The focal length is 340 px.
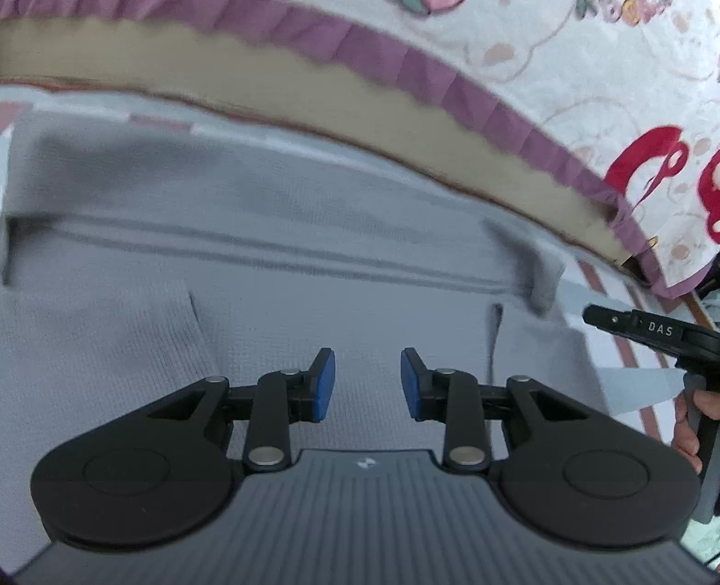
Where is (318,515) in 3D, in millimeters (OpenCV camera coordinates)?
(-7, 36, 47)

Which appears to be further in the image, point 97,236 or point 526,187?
point 526,187

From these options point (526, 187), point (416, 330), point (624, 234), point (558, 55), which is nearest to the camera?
point (416, 330)

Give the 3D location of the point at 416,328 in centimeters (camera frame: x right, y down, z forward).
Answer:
(3.6, 2.3, 21.9)

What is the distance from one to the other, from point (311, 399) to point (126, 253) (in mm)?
149

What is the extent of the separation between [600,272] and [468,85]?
0.379 metres

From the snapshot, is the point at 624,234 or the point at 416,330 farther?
the point at 624,234

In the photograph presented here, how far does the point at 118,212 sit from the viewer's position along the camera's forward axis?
6.85 inches

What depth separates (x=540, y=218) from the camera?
0.433 m

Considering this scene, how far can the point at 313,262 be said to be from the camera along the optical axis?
22.0 centimetres

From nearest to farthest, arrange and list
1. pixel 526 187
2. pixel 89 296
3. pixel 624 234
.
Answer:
pixel 89 296 < pixel 526 187 < pixel 624 234

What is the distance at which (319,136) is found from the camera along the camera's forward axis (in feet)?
1.075

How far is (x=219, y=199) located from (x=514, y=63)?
311 millimetres

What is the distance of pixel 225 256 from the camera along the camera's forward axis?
192 millimetres

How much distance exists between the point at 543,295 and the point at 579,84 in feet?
0.822

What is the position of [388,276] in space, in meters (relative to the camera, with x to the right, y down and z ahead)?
(0.020, -0.012, 0.242)

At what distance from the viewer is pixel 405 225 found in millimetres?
286

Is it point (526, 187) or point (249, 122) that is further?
point (526, 187)

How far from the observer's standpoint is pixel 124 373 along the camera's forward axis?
129 mm

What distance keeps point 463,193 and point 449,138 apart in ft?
0.236

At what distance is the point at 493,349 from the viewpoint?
0.770 ft

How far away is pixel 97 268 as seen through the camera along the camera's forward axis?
150 millimetres

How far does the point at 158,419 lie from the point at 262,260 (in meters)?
0.144
